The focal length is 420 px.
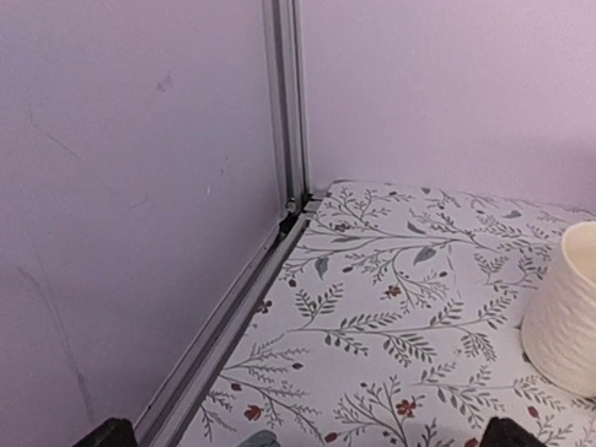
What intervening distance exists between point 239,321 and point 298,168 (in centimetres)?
24.0

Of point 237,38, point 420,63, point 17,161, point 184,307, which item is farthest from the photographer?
point 420,63

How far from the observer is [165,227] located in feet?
1.03

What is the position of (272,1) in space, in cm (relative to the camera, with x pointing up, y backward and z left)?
(23.8, -40.6, 2.9)

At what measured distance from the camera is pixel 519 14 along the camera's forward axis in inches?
13.62

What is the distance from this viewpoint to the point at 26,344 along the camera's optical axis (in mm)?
195

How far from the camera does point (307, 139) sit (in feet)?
1.66

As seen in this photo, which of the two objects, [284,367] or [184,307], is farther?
[184,307]

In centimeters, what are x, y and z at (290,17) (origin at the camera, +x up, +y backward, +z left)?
(22.3, -41.8, 0.9)

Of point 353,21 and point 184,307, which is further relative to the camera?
point 353,21

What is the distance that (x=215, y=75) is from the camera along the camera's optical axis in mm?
353

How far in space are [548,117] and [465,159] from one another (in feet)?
0.36

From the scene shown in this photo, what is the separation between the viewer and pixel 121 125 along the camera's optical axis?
0.840 ft

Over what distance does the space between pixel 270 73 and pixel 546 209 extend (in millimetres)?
352

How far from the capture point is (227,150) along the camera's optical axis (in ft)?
1.29

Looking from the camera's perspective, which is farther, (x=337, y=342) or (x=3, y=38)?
(x=337, y=342)

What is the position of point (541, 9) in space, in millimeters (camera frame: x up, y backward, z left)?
(217, -334, -242)

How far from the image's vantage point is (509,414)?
0.22 metres

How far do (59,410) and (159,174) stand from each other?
181 millimetres

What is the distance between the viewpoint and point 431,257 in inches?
14.60

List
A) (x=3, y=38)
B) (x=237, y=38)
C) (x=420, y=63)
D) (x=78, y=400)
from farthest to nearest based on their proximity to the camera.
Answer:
(x=420, y=63) → (x=237, y=38) → (x=78, y=400) → (x=3, y=38)

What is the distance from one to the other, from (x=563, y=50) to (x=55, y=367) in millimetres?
513

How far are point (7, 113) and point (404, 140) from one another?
1.318 feet
